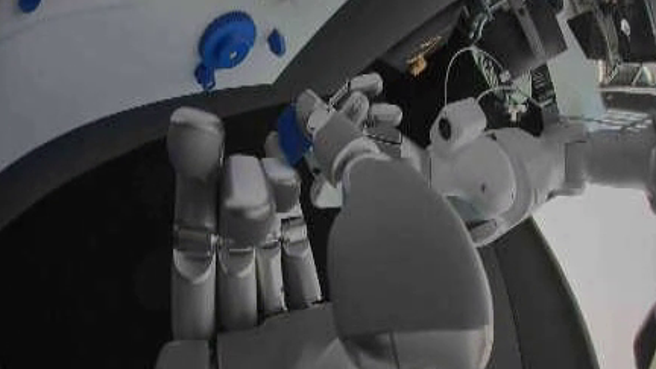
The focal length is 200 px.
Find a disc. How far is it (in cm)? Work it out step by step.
Pixel: (228, 38)
Edges: (227, 14), (227, 67)
Size in the image = 67 − 14 = 53 px
Actual size ≈ 4.3 cm
Depth = focal length × actual size / size in the image = 200 × 4.3 / 53 = 16.2 cm
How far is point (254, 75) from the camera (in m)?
0.277
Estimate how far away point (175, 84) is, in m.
0.174
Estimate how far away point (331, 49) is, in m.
0.371
